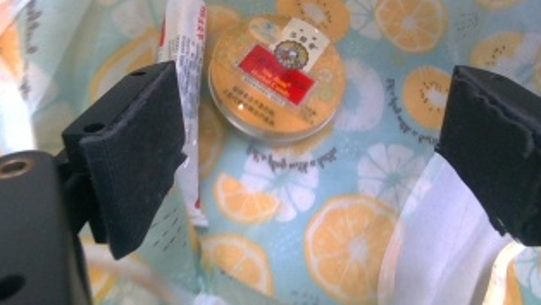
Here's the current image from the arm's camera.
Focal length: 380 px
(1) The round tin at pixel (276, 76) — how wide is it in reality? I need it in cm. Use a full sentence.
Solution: The span of the round tin at pixel (276, 76) from edge to edge is 7.0 cm.
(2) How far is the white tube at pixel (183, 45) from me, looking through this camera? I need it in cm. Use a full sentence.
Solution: In this image, the depth of the white tube at pixel (183, 45) is roughly 18.9 cm.
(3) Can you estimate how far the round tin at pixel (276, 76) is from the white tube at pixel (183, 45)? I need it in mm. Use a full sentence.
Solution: The distance of the white tube at pixel (183, 45) from the round tin at pixel (276, 76) is about 49 mm.
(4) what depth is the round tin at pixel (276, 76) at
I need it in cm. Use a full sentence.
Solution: The camera is separated from the round tin at pixel (276, 76) by 19.0 cm.
